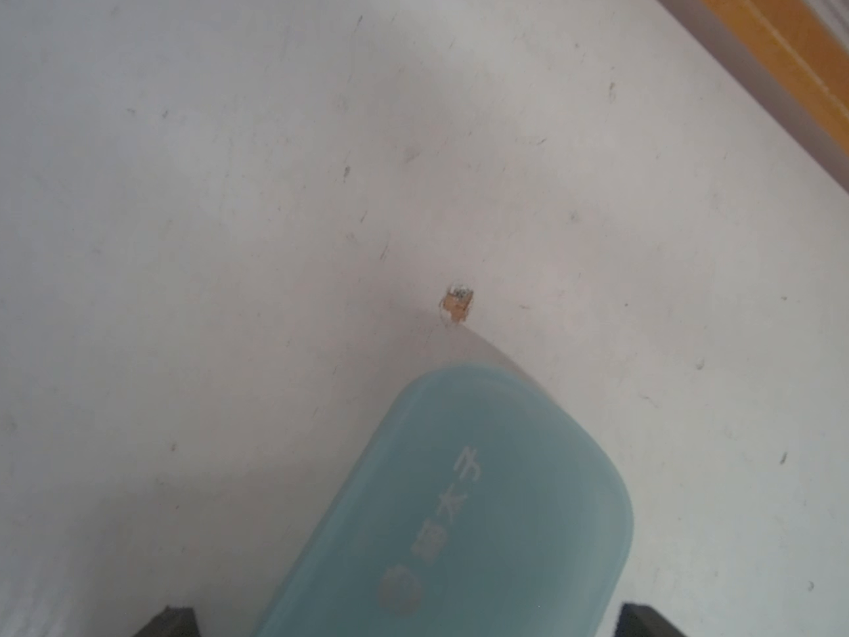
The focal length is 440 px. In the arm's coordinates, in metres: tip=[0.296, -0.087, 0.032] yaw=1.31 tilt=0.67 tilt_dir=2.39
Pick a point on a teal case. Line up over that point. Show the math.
Teal case: pixel (433, 618)
Spot straight below the gripper: (367, 596)
Offset right in the image ≈ 0.017 m
Offset up in the image ≈ -0.007 m
Image right, in the arm's axes = (cos(yaw), sin(yaw)) = (cos(1.31), sin(1.31)) = (0.258, 0.966)
Image up, in the arm's axes = (-sin(yaw), cos(yaw)) = (-0.966, 0.258)
Move = offset right × image right + offset up × image up = 0.017 × (0.258, 0.966) + (-0.007) × (-0.966, 0.258) = (0.011, 0.015) m
Goal = tip + move = (0.296, -0.087) + (0.011, 0.015) = (0.307, -0.072) m
Length of the move = √(0.011² + 0.015²) = 0.019 m
Lined up to begin with (within 0.02 m)? 0.019 < 0.02, so yes
